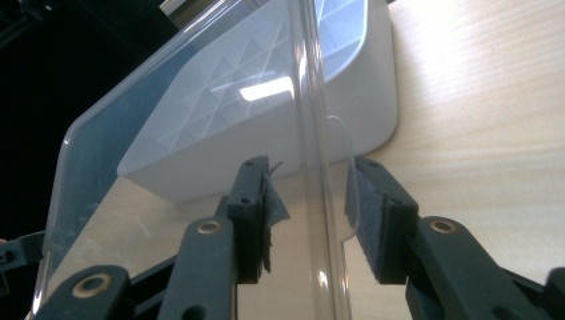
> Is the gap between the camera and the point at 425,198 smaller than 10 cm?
No.
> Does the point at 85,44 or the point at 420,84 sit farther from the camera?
point at 85,44
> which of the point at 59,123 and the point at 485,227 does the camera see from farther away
point at 59,123
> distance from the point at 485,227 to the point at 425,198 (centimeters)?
3.7
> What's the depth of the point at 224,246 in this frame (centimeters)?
6.1
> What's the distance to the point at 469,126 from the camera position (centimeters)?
19.6
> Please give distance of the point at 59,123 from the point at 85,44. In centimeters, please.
43.5
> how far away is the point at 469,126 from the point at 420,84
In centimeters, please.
6.4
